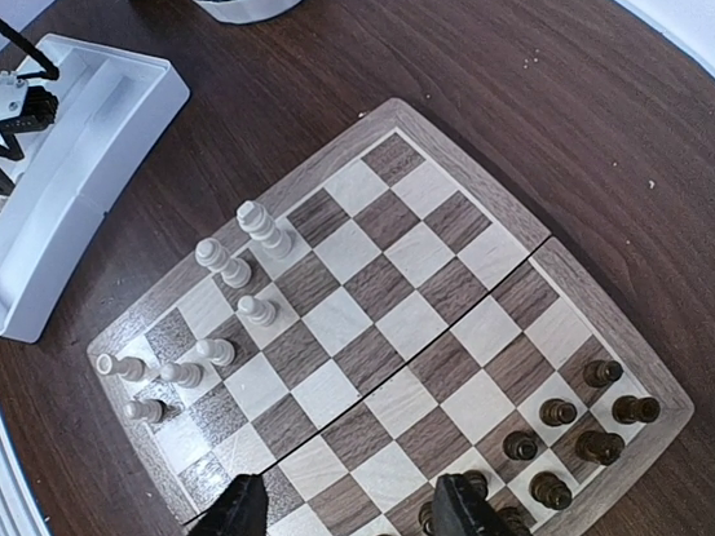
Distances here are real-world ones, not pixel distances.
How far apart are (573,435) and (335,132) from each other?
0.850ft

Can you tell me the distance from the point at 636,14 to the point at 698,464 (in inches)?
15.52

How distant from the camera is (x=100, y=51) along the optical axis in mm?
349

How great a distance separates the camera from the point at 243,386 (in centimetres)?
24.4

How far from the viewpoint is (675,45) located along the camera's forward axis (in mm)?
301

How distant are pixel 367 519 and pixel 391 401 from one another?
0.068 metres

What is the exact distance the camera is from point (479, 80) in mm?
313

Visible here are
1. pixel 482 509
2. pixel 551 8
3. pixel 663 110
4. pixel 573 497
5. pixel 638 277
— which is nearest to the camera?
pixel 482 509

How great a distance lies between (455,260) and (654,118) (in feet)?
0.718

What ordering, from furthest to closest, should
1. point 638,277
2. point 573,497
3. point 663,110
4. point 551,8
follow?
point 551,8, point 663,110, point 638,277, point 573,497

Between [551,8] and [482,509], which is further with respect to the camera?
[551,8]

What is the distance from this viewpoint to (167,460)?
0.236 m

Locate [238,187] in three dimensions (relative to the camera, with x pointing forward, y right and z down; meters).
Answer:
(0.316, -0.088, -0.060)

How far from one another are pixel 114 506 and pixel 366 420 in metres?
0.206

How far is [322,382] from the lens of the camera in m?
0.239

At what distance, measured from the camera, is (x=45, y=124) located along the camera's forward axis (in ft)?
0.902

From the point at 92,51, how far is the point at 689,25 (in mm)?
598

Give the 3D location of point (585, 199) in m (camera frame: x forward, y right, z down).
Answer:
(0.273, 0.157, -0.047)

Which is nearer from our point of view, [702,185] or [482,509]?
[482,509]

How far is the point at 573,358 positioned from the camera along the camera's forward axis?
0.726ft

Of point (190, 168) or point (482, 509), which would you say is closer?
point (482, 509)

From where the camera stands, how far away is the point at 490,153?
0.963ft

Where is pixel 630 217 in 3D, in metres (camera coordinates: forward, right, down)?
(0.264, 0.190, -0.034)
